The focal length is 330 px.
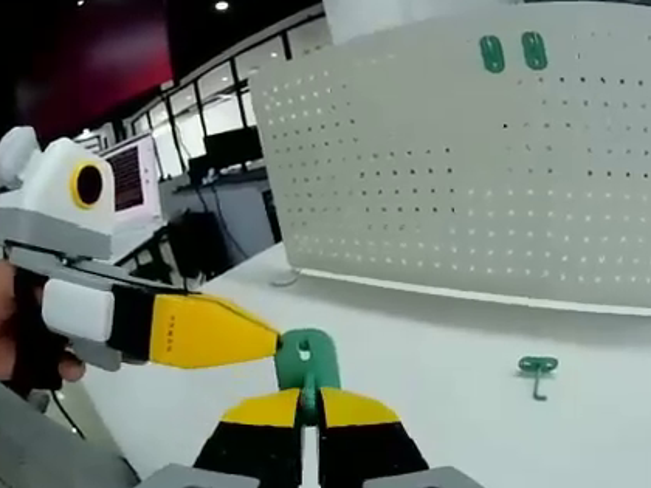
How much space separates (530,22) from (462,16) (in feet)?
0.268

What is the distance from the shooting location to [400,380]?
0.317 m

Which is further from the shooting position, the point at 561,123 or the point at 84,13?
the point at 84,13

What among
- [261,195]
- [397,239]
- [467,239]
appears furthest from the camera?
[261,195]

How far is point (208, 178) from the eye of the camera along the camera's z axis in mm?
2812

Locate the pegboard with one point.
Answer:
(492, 180)

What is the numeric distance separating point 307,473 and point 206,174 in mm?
2922

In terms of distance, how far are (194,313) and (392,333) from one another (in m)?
0.328

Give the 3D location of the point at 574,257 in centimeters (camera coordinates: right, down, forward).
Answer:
(30.6, 1.9, 31.7)

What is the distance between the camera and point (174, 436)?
275 millimetres

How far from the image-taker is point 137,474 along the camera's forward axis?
0.222 m

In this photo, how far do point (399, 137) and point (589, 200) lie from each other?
256mm

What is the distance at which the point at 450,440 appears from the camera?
9.09 inches

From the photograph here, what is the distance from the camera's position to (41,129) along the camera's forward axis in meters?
0.598

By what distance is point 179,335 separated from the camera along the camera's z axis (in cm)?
10.5

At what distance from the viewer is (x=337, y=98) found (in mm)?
430

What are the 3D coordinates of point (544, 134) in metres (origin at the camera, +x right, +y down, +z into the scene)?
(0.246, -0.120, 0.291)
